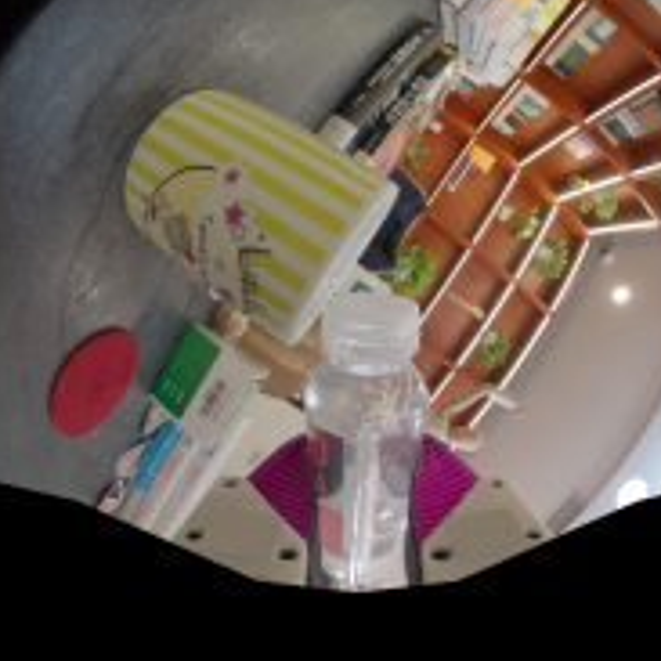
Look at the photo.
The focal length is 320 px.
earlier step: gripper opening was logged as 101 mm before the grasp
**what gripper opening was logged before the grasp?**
the gripper opening was logged as 101 mm.

**How far off is the spot at column 518, row 467 from whoever took this picture?**
Depth: 168 centimetres.

**the small green box near column 193, row 370 further from lens than the spot at column 536, row 135
Return a boolean.**
false

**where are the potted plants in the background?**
on the wooden shelves

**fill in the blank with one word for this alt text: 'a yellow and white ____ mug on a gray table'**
striped

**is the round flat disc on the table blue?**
no, the round flat disc is red.

